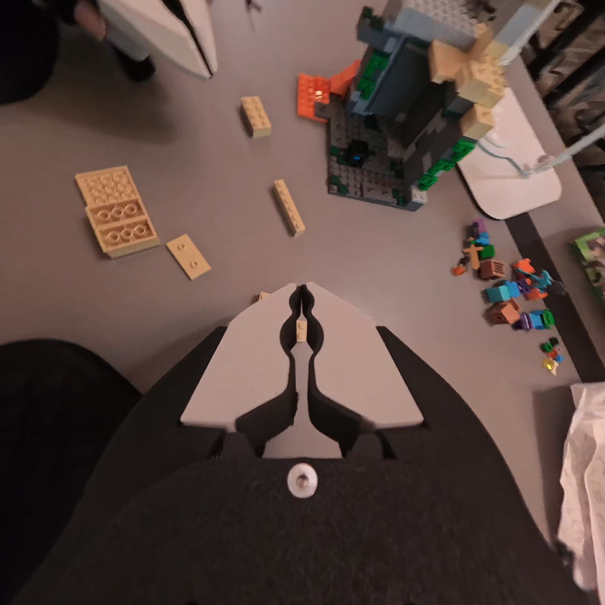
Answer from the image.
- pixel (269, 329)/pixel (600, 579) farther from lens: Pixel (600, 579)
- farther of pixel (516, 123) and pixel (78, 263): Pixel (516, 123)
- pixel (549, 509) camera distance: 23.2cm
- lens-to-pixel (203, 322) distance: 18.4cm
